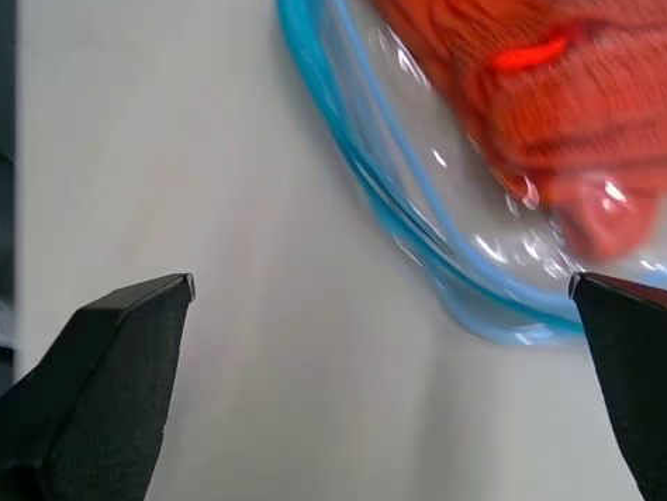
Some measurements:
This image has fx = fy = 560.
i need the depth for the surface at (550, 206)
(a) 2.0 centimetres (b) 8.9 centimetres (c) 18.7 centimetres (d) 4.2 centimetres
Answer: (c) 18.7 centimetres
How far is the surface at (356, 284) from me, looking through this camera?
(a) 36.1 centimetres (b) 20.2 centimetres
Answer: (b) 20.2 centimetres
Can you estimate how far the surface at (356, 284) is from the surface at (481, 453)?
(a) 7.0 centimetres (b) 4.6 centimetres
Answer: (a) 7.0 centimetres
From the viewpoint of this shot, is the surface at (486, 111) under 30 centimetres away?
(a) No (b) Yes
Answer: (b) Yes
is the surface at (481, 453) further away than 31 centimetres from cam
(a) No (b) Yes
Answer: (a) No
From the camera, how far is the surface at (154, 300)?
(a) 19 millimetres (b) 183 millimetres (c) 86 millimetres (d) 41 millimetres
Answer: (c) 86 millimetres
